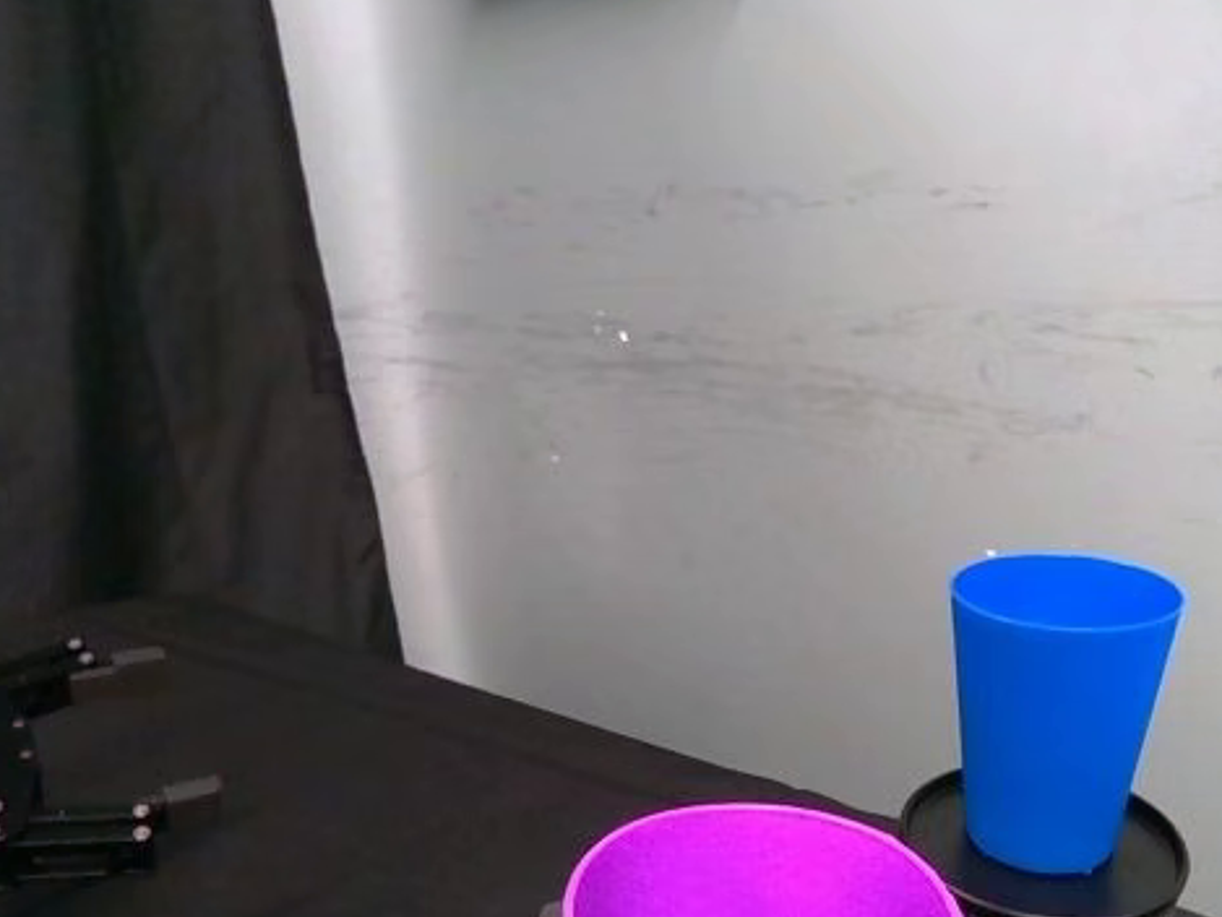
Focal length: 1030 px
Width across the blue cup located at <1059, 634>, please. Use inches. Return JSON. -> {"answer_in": 2.0}
